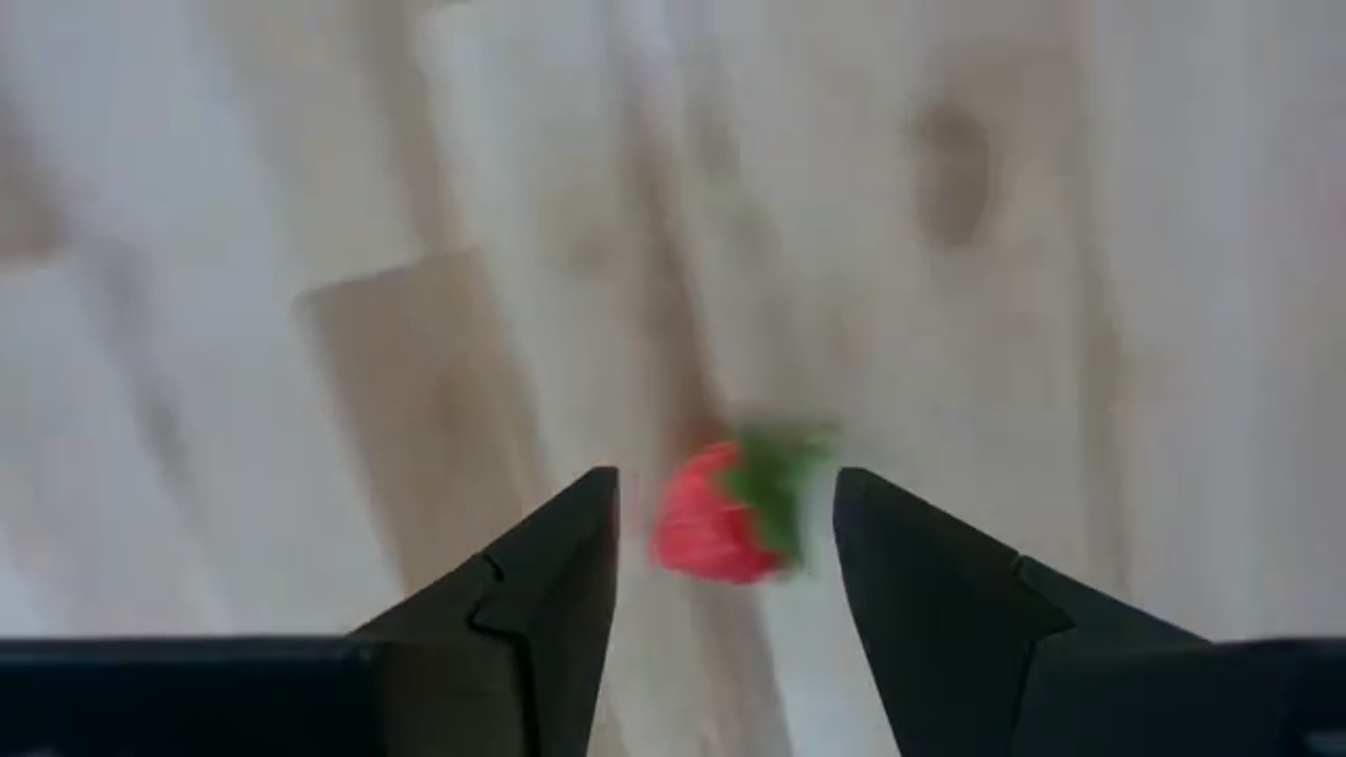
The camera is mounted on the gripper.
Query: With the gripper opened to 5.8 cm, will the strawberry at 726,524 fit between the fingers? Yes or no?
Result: Yes
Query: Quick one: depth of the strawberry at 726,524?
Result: 154 mm, roughly.
